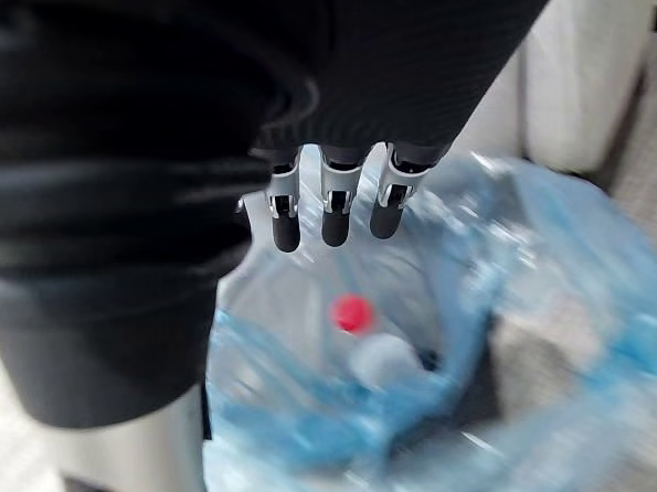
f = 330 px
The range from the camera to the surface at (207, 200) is 2 inches.
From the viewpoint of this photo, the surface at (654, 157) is 18 inches away.
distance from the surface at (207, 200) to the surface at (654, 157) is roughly 25 inches
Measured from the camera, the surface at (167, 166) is 2 inches away.
